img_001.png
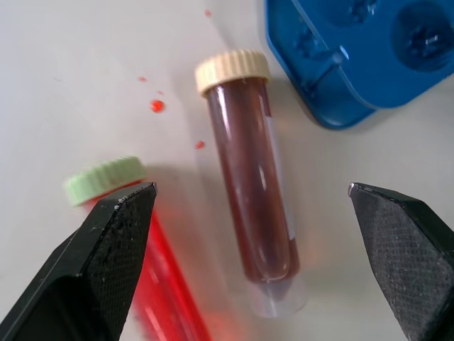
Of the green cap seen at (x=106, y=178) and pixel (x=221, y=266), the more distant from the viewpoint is pixel (x=221, y=266).
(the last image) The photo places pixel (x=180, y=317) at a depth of 13 cm.
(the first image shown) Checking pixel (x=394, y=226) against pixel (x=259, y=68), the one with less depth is pixel (x=394, y=226).
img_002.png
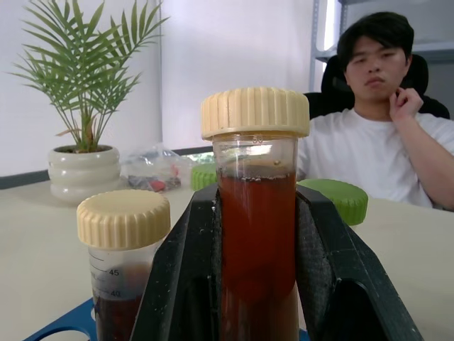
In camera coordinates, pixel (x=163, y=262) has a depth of 6 cm.
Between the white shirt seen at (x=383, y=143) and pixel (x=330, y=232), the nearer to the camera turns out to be pixel (x=330, y=232).
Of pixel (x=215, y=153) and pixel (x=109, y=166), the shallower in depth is pixel (x=215, y=153).
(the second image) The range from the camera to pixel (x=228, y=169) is 8 cm.
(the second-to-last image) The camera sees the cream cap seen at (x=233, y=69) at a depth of 13 cm.
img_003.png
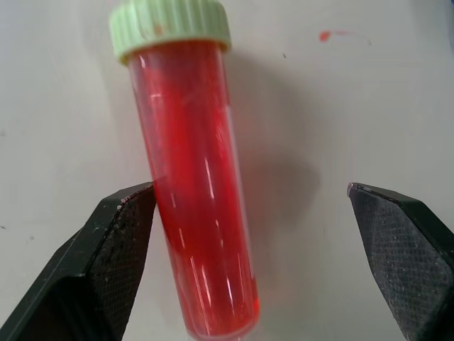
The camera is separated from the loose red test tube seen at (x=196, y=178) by 9 cm.
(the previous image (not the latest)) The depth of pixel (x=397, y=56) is 76 cm.
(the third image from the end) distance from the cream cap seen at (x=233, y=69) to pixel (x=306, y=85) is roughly 4 cm
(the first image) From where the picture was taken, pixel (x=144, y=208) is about 9 cm away.
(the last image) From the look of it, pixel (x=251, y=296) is 11 cm from the camera.
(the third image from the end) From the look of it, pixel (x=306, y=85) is 15 cm from the camera.
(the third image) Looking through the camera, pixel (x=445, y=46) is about 12 cm away.
